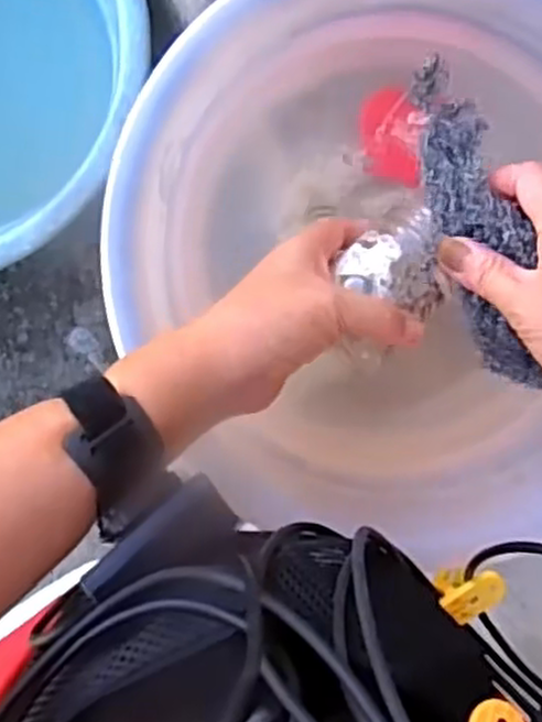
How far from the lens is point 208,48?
419 mm

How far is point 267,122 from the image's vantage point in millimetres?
502

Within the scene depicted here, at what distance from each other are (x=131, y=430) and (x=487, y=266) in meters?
0.191

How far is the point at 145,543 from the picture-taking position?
15.01 inches

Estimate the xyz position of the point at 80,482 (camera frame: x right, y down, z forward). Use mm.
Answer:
(-80, 50, 355)

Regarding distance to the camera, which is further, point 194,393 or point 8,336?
point 8,336

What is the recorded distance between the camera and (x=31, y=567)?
0.348 m

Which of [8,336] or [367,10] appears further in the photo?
[8,336]

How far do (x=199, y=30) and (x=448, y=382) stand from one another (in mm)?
277

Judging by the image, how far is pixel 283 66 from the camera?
47.3 centimetres

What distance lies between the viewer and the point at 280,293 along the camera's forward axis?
15.63 inches

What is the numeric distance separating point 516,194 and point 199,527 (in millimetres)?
224

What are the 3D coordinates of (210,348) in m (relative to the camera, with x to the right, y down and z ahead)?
(-0.028, -0.007, 0.380)

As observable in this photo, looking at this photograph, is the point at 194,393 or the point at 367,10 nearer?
the point at 194,393

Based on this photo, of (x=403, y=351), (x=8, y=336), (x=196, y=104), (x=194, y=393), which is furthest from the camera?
(x=8, y=336)

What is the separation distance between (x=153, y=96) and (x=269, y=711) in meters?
0.290

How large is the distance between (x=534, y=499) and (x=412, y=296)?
0.464 ft

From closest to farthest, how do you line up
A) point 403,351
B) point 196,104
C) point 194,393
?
1. point 194,393
2. point 196,104
3. point 403,351

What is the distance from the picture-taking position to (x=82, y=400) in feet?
1.191

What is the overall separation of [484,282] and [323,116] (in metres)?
0.182

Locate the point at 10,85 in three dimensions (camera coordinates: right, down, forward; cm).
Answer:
(-32.1, -33.9, 95.0)

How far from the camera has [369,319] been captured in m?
0.408

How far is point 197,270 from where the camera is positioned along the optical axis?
1.647 feet
